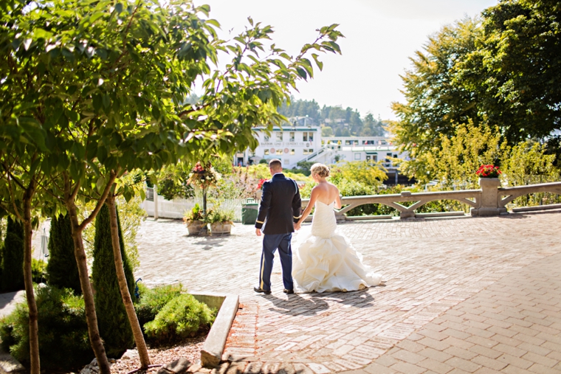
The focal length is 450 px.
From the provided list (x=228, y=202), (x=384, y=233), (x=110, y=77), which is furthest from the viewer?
(x=228, y=202)

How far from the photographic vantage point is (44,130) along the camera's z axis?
226 centimetres

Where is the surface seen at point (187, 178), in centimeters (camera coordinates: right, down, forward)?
(-387, -34, 1861)

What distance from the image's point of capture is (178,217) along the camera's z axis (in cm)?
2191

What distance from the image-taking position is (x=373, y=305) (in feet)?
20.0

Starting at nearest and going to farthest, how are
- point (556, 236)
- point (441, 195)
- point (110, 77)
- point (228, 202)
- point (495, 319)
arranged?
point (110, 77) < point (495, 319) < point (556, 236) < point (441, 195) < point (228, 202)

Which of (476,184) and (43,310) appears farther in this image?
(476,184)

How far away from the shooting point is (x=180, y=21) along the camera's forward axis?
3293mm

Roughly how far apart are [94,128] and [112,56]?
3.83 ft

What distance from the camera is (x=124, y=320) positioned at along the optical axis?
5.76 meters

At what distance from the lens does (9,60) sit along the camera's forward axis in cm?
319

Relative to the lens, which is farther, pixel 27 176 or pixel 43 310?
pixel 43 310

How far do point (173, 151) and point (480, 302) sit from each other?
4636 millimetres

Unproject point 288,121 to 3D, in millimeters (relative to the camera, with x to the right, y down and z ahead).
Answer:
(63, -537, 3641)

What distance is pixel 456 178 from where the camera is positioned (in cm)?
1892

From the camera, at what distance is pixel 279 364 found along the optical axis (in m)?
4.11

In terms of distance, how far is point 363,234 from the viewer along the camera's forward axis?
13375 mm

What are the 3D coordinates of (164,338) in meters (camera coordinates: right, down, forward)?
(-1.46, 1.92, 5.63)

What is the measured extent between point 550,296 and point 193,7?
568cm

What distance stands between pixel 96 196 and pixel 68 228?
3.63m

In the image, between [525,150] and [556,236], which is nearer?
[556,236]

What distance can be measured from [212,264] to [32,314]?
6.23m

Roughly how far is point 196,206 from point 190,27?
13.0 metres
